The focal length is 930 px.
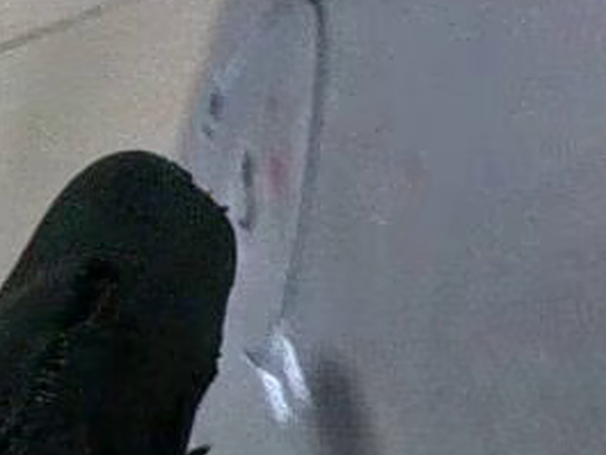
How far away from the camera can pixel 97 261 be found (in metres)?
0.081

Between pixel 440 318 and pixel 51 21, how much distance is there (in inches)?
21.89

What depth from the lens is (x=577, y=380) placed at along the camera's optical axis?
0.129m

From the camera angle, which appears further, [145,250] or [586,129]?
[586,129]

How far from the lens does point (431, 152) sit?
15.9 centimetres

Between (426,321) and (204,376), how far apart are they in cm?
7.5

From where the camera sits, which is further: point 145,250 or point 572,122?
point 572,122

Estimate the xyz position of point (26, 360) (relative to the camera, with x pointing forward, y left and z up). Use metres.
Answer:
(0.072, 0.019, -0.009)

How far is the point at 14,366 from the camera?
0.236 feet

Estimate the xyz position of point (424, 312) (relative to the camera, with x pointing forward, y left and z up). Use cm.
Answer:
(15.7, -2.1, -1.4)

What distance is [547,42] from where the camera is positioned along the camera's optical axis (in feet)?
0.466

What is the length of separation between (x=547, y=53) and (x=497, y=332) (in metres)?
0.044

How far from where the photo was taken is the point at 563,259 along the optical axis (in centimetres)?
13.3

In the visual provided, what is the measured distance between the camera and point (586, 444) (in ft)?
0.416

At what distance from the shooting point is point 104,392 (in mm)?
73

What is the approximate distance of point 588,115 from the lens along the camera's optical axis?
133 millimetres

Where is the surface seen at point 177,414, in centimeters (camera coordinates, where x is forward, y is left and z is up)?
(8.0, 1.0, -1.5)

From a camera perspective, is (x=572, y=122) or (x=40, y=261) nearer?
(x=40, y=261)

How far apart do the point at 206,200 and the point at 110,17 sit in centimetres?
57.5

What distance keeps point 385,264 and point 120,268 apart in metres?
0.091

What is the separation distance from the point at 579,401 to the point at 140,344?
7.3cm
